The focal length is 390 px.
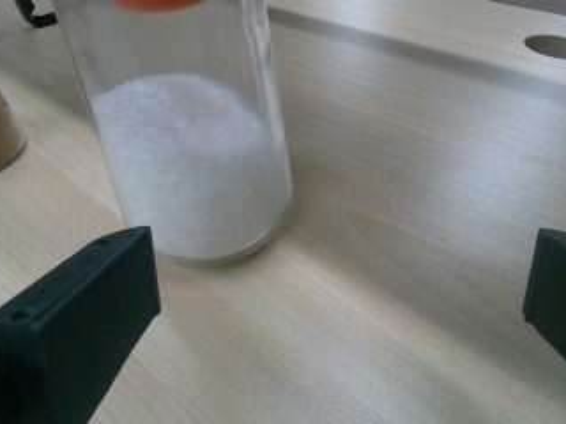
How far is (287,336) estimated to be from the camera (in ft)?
0.496

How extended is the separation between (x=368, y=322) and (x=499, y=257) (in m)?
0.073

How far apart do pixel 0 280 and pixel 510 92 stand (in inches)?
13.19

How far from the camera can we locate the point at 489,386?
133 millimetres

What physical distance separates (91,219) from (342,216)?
0.127m

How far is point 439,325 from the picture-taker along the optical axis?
0.150 metres

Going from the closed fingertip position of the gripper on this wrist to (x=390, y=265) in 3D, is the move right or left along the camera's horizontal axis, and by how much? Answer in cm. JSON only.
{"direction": "right", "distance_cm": 3.3}

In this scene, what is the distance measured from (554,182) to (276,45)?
251 millimetres

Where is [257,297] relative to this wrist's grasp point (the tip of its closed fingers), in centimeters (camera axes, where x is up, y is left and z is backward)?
(-3.0, 2.6, -5.3)

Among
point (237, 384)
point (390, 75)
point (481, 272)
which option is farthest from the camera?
point (390, 75)

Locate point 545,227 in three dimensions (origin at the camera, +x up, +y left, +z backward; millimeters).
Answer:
(-8, -132, -185)

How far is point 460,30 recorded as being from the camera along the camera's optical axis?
1.191ft

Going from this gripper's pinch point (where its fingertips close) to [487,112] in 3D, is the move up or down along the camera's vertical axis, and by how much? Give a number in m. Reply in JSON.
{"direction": "up", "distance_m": 0.077}

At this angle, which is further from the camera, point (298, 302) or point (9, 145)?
point (9, 145)

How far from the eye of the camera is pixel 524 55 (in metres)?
0.323

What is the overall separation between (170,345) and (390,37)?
1.076 ft

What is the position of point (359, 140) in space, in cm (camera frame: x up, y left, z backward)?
(4.5, -4.9, -24.1)

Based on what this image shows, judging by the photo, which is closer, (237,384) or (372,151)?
(237,384)

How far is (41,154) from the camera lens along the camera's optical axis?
9.48 inches

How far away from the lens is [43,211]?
0.676 feet

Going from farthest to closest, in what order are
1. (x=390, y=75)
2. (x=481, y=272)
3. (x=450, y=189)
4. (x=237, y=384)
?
(x=390, y=75) → (x=450, y=189) → (x=481, y=272) → (x=237, y=384)

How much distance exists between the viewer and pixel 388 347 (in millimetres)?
146

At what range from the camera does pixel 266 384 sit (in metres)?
0.139

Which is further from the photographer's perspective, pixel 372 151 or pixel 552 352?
pixel 372 151

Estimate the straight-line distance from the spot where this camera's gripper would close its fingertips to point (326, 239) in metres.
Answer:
0.074

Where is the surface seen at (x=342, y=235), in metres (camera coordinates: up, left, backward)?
(-0.012, -0.029, -0.186)

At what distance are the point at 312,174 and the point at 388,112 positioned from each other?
0.285 ft
